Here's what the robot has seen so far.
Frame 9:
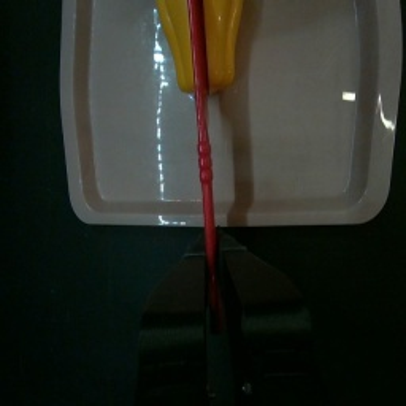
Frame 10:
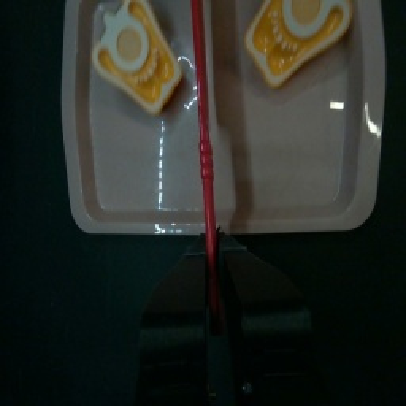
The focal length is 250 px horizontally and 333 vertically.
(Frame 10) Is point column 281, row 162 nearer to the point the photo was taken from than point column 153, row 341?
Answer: no
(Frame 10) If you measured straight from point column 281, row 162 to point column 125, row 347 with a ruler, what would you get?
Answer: approximately 15.5 centimeters
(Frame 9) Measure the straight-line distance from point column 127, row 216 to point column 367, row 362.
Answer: approximately 16.7 centimeters
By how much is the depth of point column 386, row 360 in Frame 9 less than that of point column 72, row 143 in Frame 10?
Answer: 3.2 centimeters
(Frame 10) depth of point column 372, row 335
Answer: approximately 15.4 centimeters
